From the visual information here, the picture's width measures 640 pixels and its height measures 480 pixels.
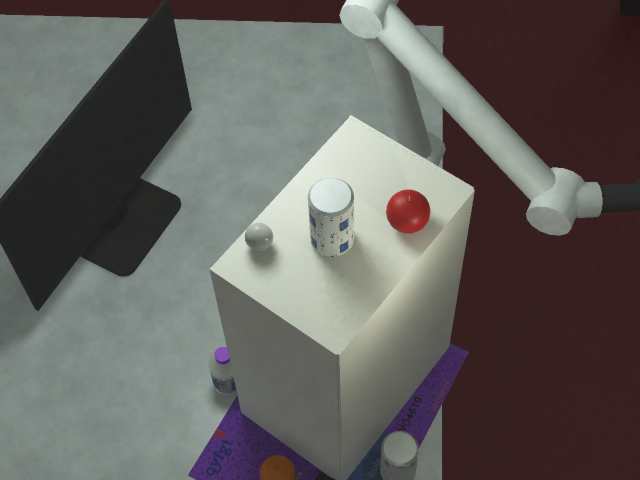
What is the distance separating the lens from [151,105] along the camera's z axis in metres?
2.276

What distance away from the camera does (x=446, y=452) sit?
3.072 metres

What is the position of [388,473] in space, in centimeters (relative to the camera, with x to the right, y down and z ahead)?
(12.3, 41.9, 204.0)

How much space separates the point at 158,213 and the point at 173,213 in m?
0.032

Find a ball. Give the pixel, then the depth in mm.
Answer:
(259,236), 1674 mm

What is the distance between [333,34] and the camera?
265.5 cm

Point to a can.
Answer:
(399, 456)

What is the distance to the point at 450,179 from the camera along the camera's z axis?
1.765m

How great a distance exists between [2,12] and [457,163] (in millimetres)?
1667

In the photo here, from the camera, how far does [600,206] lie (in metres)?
1.913

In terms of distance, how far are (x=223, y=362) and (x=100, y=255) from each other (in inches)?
16.65

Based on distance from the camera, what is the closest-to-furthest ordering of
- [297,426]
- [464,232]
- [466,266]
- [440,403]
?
[464,232] → [297,426] → [440,403] → [466,266]

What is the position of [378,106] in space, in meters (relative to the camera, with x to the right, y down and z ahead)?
(0.131, -0.299, 2.544)

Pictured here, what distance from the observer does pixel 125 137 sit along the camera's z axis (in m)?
2.233

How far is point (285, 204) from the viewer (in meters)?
1.749

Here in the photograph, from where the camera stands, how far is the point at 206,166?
8.111 ft

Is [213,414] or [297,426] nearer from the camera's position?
[297,426]

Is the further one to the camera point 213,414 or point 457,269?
point 213,414

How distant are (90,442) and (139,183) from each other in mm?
584
